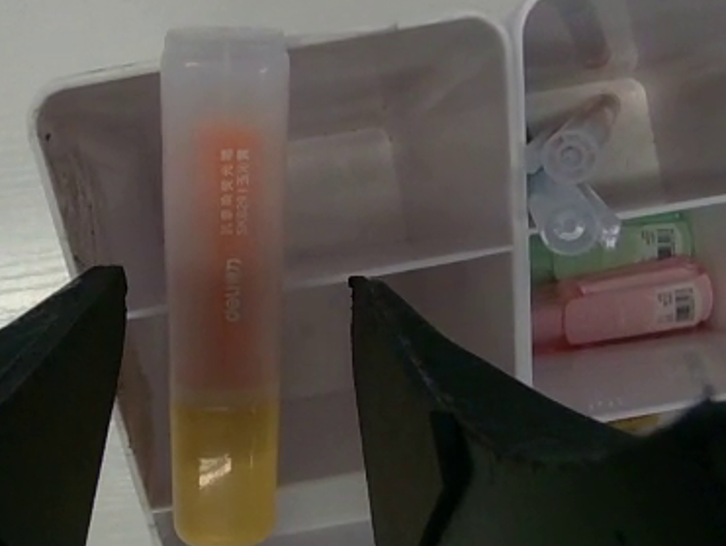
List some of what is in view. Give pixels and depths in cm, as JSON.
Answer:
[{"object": "yellow-orange highlighter", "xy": [222, 316], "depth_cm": 15.0}]

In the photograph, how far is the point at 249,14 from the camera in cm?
27.2

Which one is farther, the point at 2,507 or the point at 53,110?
the point at 53,110

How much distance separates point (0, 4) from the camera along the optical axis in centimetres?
26.0

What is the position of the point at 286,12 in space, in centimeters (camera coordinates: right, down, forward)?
(-2.8, -9.5, 27.4)

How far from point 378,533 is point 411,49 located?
0.095 m

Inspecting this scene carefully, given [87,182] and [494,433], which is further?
[87,182]

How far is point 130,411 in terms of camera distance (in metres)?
0.180

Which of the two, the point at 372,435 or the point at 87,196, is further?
the point at 87,196

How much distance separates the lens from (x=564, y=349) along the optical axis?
27.9 cm

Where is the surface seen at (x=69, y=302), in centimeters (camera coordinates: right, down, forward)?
(-4.7, 0.5, 11.9)

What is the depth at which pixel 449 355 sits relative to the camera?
4.07 inches

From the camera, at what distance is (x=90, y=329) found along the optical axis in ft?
0.394

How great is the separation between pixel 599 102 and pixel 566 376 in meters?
0.100

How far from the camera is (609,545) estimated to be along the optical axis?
0.163 feet

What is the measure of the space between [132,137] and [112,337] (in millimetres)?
57

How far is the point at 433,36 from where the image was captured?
0.503 feet

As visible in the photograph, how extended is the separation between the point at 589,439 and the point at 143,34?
0.785 feet
